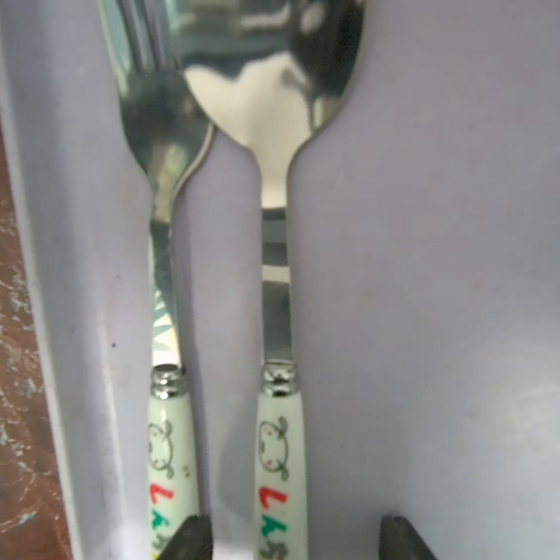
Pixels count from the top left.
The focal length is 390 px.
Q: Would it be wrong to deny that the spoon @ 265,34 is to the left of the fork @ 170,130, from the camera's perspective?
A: no
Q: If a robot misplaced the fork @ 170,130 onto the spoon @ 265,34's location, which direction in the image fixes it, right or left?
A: left
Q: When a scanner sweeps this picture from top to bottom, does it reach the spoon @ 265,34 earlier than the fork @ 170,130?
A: yes
